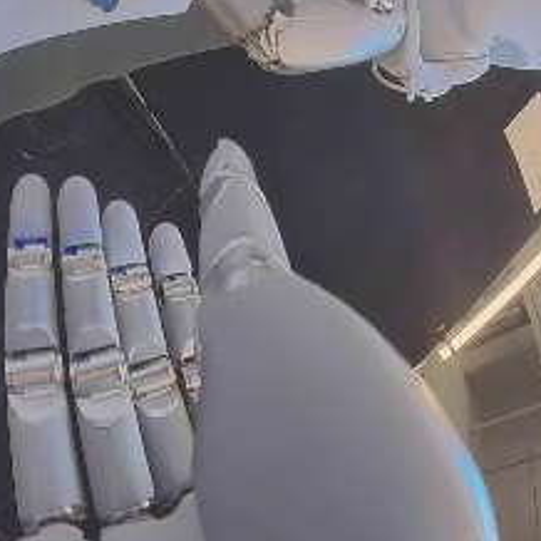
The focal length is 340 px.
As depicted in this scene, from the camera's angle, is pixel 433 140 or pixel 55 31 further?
pixel 433 140

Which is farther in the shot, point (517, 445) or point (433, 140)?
point (517, 445)

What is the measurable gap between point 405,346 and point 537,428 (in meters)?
2.058

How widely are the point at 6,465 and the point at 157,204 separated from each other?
2.156 feet

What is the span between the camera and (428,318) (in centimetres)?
109.4

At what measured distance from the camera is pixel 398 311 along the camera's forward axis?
3.575 feet

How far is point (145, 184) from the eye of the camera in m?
0.911

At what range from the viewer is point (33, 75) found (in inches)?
8.63

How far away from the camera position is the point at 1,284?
569 millimetres

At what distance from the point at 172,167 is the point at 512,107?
1.145 m

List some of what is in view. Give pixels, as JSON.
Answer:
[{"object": "empty palm", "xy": [137, 413]}]

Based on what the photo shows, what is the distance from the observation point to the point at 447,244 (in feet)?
3.393

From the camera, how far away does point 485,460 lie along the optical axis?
2292 millimetres

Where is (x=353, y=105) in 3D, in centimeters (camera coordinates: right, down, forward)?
(24.2, -38.8, 92.1)

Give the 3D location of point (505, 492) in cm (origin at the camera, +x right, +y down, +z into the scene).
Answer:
(185.0, 138.6, 201.9)

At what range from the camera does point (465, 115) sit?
37.10 inches

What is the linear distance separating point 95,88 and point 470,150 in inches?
46.03

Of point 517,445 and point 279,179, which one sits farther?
point 517,445
